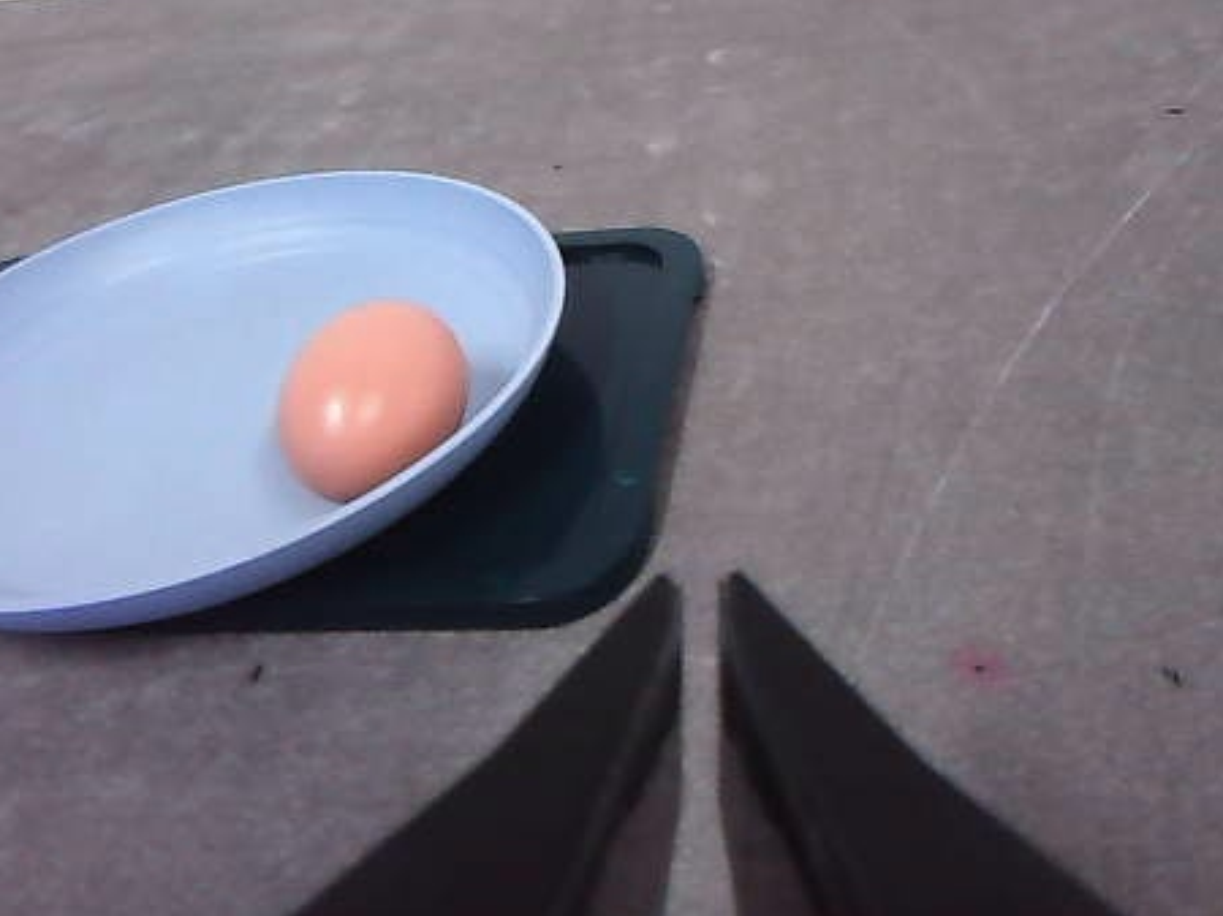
Suppose the light blue plate at 58,460 gets flicked horizontally so it leaves the picture as soon as possible. Does it go right or left? Answer: Left.
If air were blown at the light brown egg at 373,398 from the outside inward toward the photo's middle, which way would the light brown egg at 373,398 be pushed, right or left? Answer: Right.
Suppose a robot drags the light blue plate at 58,460 a little to the left. Relative to the image, is that away from the centre or toward the centre? Answer: Away from the centre.
